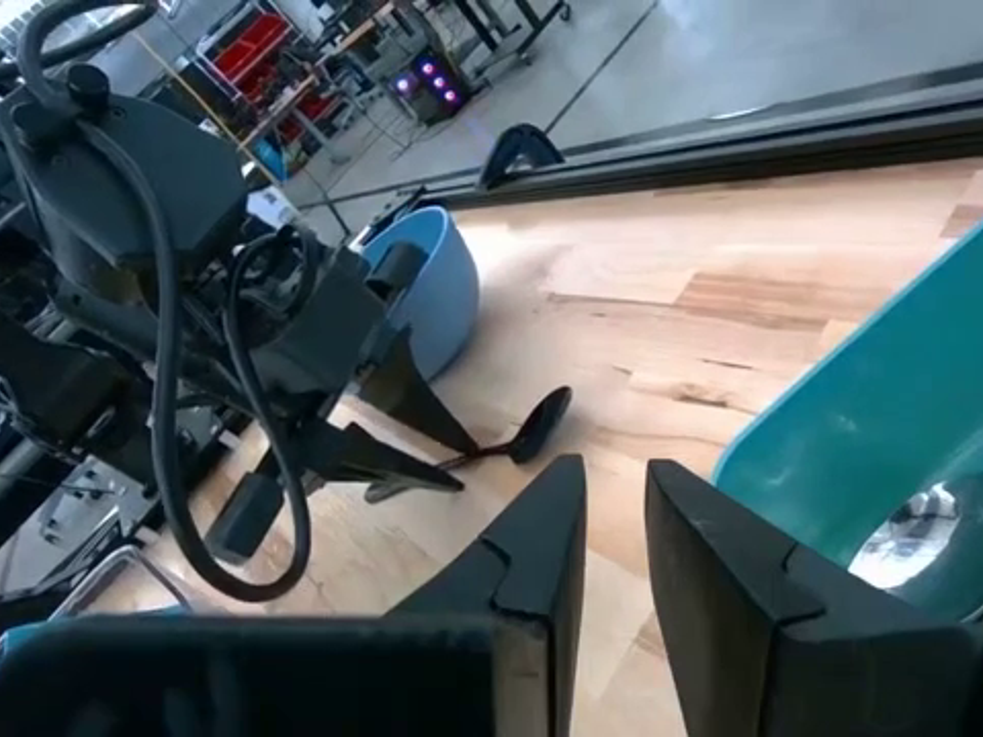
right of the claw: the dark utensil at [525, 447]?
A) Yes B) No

B

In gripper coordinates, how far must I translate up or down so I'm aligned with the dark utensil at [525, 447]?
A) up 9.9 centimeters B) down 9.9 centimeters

B

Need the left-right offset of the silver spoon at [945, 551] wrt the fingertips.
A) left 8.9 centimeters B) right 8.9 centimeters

B

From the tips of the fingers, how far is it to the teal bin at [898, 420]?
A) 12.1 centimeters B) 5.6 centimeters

A

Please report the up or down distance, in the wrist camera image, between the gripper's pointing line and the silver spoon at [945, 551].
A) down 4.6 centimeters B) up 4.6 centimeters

A

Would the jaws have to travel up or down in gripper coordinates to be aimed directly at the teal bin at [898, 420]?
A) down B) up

A

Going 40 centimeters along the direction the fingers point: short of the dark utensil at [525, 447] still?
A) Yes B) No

B

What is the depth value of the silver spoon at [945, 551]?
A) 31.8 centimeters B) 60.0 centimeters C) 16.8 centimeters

C

